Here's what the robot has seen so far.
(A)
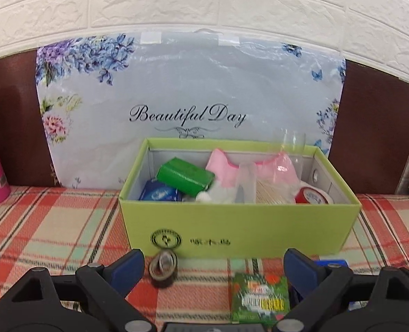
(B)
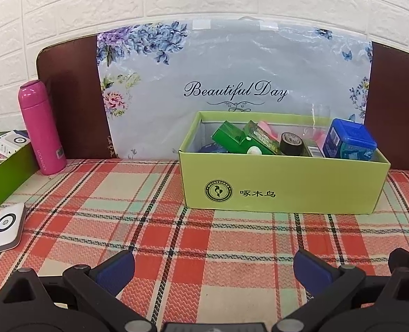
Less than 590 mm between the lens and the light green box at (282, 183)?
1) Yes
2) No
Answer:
1
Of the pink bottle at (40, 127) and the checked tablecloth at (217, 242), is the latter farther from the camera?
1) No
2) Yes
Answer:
1
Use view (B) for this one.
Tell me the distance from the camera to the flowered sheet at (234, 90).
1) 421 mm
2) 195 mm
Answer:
1
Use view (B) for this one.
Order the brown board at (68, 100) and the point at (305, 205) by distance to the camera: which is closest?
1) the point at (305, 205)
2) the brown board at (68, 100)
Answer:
1
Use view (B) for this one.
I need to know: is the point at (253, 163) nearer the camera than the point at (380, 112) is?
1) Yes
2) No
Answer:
1
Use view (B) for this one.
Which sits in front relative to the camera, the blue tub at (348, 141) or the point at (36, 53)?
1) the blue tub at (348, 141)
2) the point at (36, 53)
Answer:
1
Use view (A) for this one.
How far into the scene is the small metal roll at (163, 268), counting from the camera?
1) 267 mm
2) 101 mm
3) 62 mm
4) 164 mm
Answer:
1
